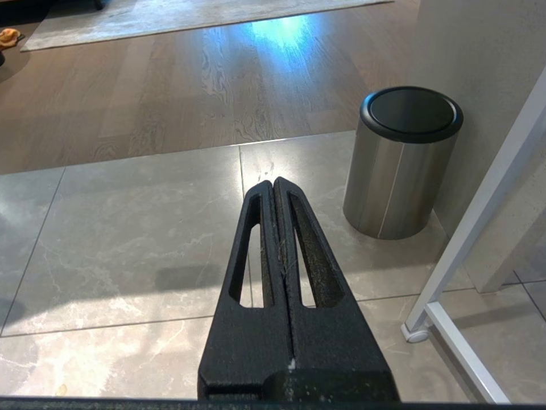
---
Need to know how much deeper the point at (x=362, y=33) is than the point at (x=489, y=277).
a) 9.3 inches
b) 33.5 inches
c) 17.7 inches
b) 33.5 inches
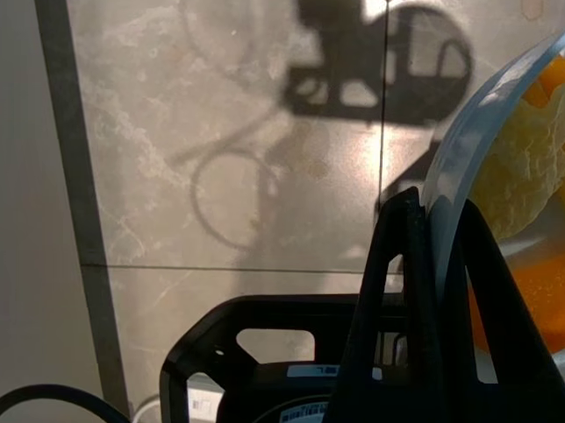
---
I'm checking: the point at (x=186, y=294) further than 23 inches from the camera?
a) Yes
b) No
a) Yes
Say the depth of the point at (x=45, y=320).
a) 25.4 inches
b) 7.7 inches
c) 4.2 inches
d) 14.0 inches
a) 25.4 inches
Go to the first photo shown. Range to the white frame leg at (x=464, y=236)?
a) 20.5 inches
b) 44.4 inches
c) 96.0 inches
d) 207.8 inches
a) 20.5 inches
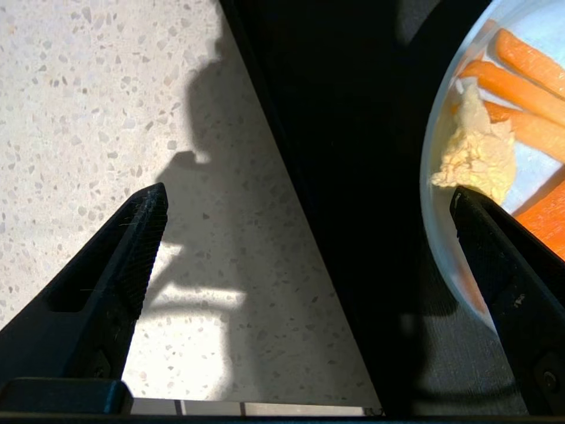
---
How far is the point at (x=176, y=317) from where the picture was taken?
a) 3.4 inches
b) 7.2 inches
b) 7.2 inches
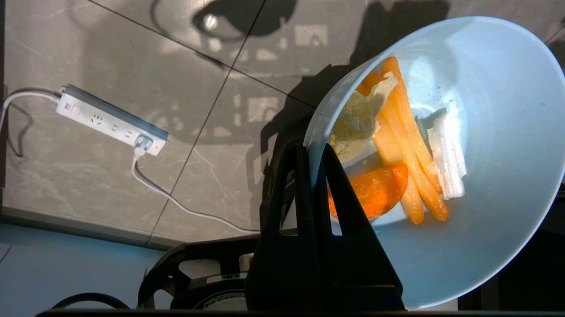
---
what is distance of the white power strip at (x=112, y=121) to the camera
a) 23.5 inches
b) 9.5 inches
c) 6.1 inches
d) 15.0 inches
a) 23.5 inches
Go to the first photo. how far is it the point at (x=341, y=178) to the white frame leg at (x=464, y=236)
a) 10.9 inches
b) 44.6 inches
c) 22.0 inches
c) 22.0 inches
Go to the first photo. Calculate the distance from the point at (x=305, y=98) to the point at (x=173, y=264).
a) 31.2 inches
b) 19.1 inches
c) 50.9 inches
a) 31.2 inches
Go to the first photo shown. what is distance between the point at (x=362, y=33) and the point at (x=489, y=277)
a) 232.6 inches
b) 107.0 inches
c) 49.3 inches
c) 49.3 inches
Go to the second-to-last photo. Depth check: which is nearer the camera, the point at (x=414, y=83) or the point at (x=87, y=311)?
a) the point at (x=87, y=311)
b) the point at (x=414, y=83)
a) the point at (x=87, y=311)
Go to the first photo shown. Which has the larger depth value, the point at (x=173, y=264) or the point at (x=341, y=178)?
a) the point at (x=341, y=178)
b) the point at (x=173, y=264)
a) the point at (x=341, y=178)
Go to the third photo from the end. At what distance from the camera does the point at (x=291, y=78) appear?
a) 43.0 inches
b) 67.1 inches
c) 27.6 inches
c) 27.6 inches
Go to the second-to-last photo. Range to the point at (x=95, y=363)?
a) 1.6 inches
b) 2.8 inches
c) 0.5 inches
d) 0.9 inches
b) 2.8 inches
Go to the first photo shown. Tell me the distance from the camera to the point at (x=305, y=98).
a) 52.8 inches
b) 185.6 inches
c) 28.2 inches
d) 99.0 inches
a) 52.8 inches
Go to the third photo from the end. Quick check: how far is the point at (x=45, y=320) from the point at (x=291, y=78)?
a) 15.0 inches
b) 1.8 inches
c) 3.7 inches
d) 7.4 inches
a) 15.0 inches
